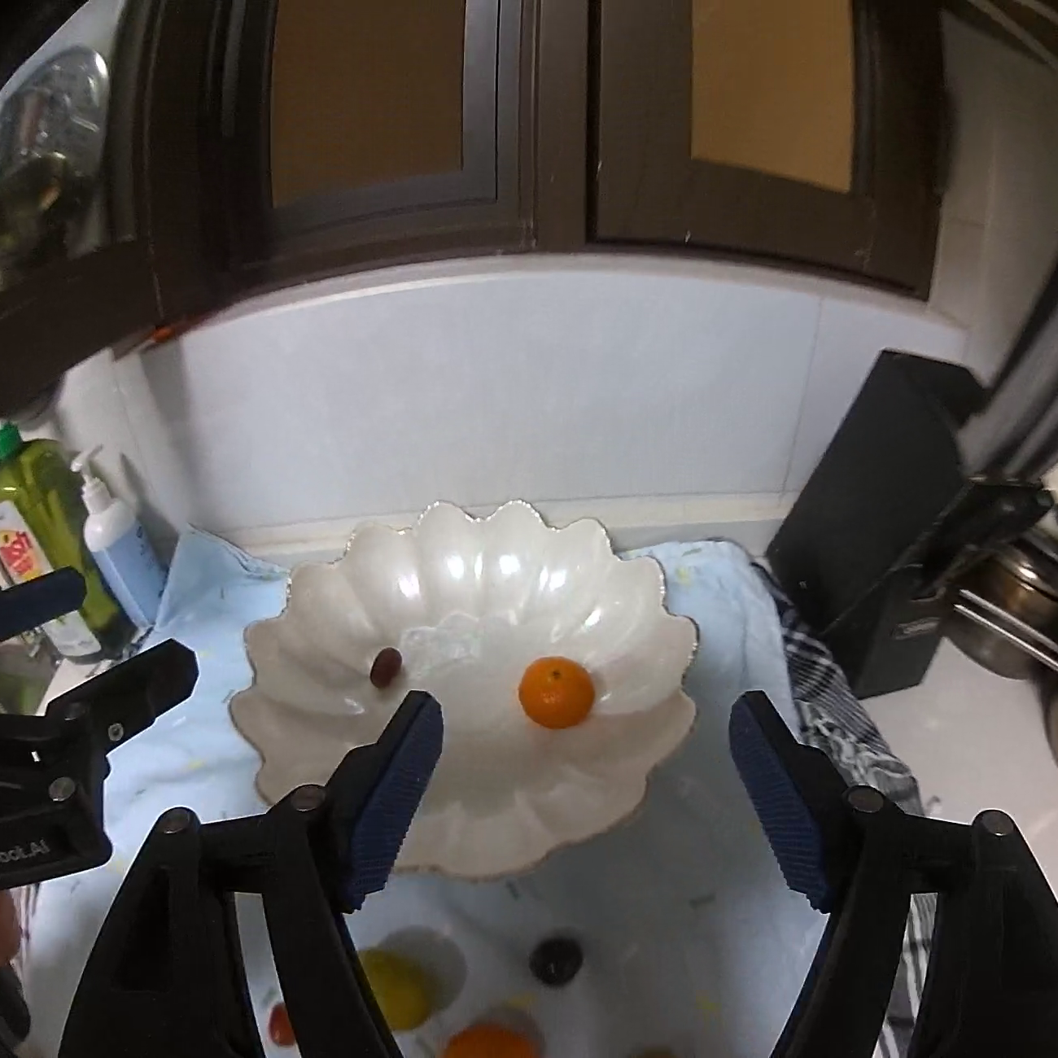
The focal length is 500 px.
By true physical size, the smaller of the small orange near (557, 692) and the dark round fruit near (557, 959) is the dark round fruit.
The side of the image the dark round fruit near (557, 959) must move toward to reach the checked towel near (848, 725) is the right.
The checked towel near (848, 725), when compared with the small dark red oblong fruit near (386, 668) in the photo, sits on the right.
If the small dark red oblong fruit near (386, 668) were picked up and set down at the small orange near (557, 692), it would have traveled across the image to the right.
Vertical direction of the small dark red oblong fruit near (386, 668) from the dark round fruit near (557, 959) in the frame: up
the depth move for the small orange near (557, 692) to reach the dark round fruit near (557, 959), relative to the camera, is closer
